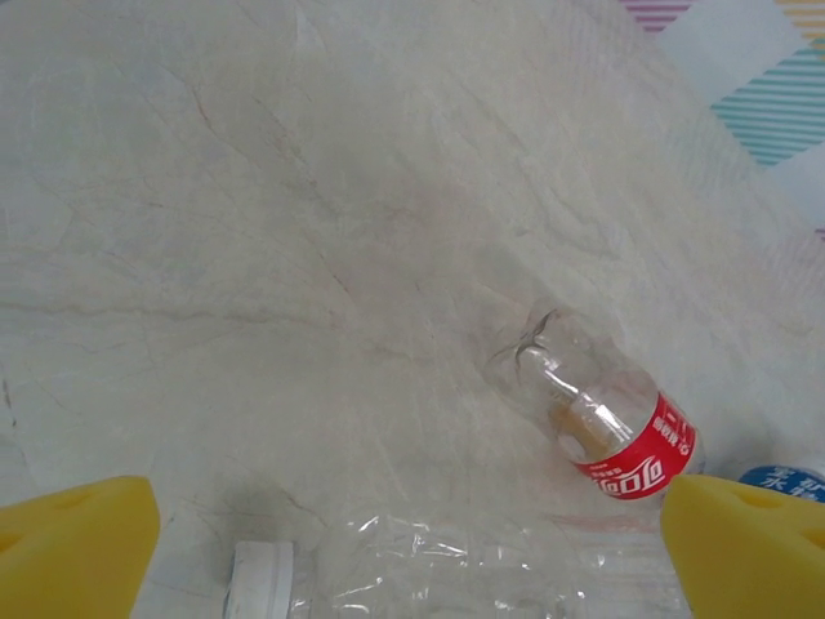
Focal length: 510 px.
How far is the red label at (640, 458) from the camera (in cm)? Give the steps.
Physical span ≈ 5.4 cm
Endpoints: (603, 490), (686, 420)
Span in pixels = sqrt((686 - 603)^2 + (490 - 420)^2) = 109 px
Depth = focal length * physical span / span in pixels = 510 * 5.4 / 109 = 25.3 cm
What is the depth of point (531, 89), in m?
0.360
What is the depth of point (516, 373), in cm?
25.9
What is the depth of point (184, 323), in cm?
21.6
